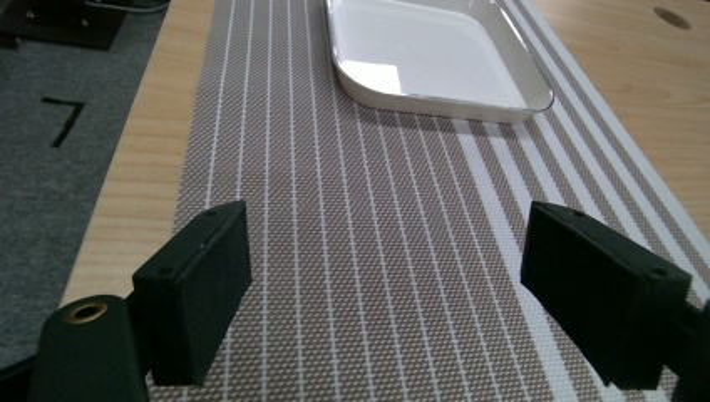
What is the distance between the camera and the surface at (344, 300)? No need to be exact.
6 in

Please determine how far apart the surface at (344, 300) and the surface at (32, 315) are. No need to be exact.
31 in

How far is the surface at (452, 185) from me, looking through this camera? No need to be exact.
8 in

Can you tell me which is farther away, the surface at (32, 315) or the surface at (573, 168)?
the surface at (32, 315)

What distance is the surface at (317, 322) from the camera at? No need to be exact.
6 in

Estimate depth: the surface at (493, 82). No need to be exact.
10 in

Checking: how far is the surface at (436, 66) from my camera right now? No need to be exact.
10 in

